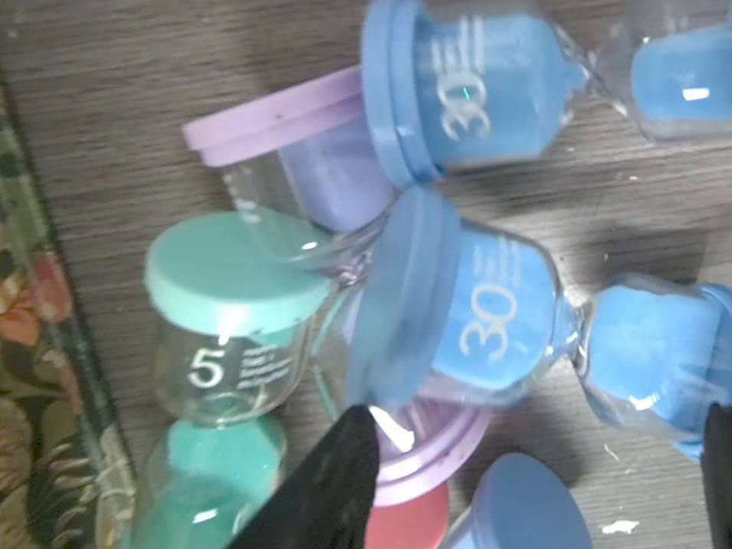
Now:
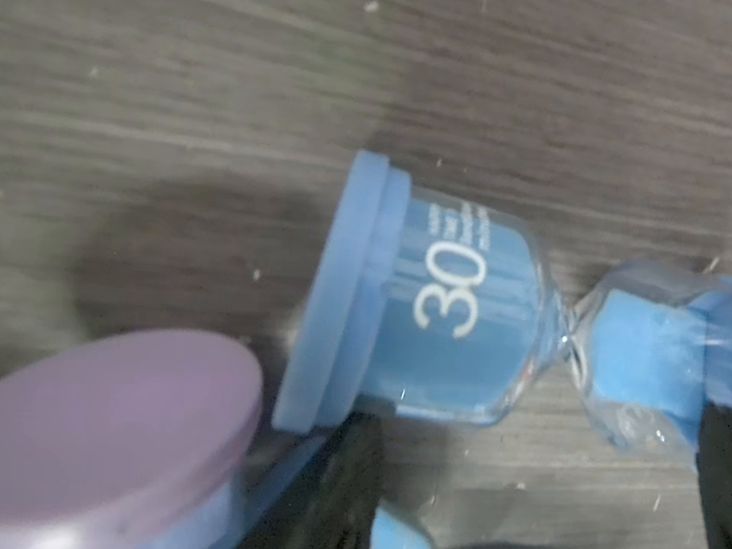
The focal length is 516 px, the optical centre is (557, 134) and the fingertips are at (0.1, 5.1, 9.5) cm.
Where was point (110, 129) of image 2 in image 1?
out of view
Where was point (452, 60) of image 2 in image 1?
out of view
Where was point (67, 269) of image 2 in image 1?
[256, 62]
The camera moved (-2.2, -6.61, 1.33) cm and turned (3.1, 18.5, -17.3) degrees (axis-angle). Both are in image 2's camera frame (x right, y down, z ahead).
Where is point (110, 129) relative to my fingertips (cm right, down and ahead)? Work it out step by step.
In image 1: out of view, so can't triangulate
Depth ≈ 9.7 cm
Right of the camera = (x − centre x) × depth / focal length = (110 − 557) × 9.7 / 516 = -8.4 cm
Down from the camera = (y − centre y) × depth / focal length = (129 − 134) × 9.7 / 516 = -0.1 cm
Offset = (right, down, depth) − fingertips = (-8.4, -0.1, 9.7) − (0.1, 5.1, 9.5) = (-8.5, -5.2, 0.2) cm
Would closing now pinch that exact spot? no
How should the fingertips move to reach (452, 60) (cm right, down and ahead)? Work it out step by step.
In image 1: out of view, so can't triangulate
Depth ≈ 10.9 cm
Right of the camera ≈ -2.2 cm
Down from the camera ≈ -1.4 cm
Offset = (right, down, depth) − fingertips = (-2.2, -1.4, 10.9) − (0.1, 5.1, 9.5) = (-2.3, -6.5, 1.4) cm
Would closing now pinch that exact spot? no
